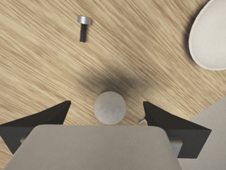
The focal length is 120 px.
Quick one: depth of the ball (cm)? 18
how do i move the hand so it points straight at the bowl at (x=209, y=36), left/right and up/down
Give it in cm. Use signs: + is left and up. [-15, 6]
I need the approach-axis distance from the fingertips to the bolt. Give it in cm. 8
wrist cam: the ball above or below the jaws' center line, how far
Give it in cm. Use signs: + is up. -4
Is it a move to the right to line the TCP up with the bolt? No
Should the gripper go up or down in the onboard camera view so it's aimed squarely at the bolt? up
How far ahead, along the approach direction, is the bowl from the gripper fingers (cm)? 9
